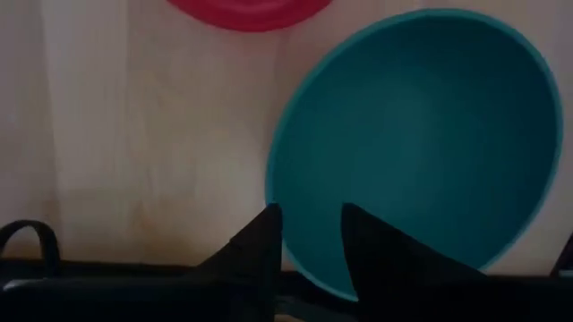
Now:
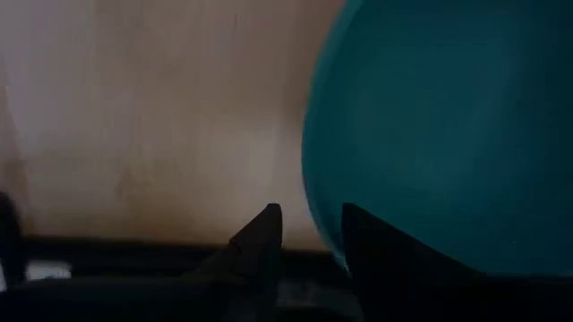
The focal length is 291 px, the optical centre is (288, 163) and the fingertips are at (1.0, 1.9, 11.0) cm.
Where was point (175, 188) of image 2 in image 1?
[175, 217]
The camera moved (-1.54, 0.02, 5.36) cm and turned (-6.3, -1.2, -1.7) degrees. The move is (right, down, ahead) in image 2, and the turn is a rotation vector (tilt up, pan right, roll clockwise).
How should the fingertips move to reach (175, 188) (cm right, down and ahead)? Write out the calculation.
Same point in image 1: (175, 217)
Lens distortion: small
Without the rotation = (175, 217) rotated by (6.3, 1.2, 1.7) degrees = (182, 181)
Shift in x = 182 − 175 = 7 px, too small to triangulate
Depth by eye ≈ 17.4 cm
Right of the camera = (x − centre x) × depth ÷ focal length = (175 − 288) × 17.4 ÷ 291 = -6.8 cm
Down from the camera = (y − centre y) × depth ÷ focal length = (188 − 163) × 17.4 ÷ 291 = 1.5 cm
Offset = (right, down, depth) − fingertips = (-6.8, 1.5, 17.4) − (1.0, 1.9, 11.0) = (-7.8, -0.4, 6.4) cm
Between the fingers? no
